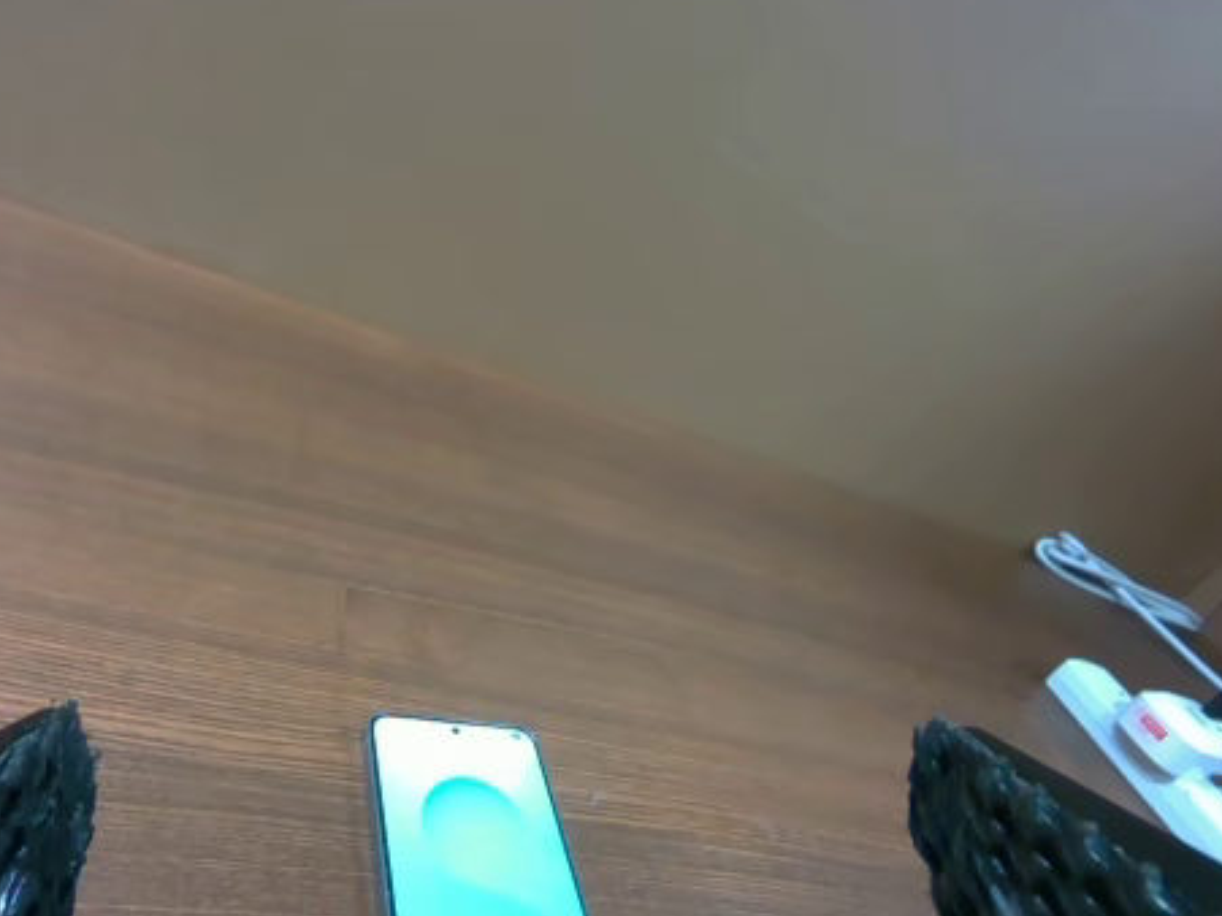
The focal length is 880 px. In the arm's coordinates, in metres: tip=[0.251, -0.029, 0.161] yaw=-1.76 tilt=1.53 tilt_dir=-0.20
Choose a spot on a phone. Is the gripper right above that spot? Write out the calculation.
Phone: at (480, 882)
Where the gripper would land: below the picture
Gap right in the picture ~ 0.065 m
Gap up in the picture ~ 0.117 m
Picture right, in the arm's axes = (cos(yaw), sin(yaw)) = (cos(-1.76), sin(-1.76)) = (-0.188, -0.982)
Picture up, in the arm's axes = (-sin(yaw), cos(yaw)) = (0.982, -0.188)
Move = gap right * picture right + gap up * picture up = 0.065 * (-0.188, -0.982) + 0.117 * (0.982, -0.188) = (0.103, -0.086) m
Target = tip + move = (0.251, -0.029) + (0.103, -0.086) = (0.354, -0.115) m
Distance to move = sqrt(0.103**2 + (-0.086)**2) = 0.134 m
Lined up (within 0.02 m)? 0.134 >= 0.02, so no
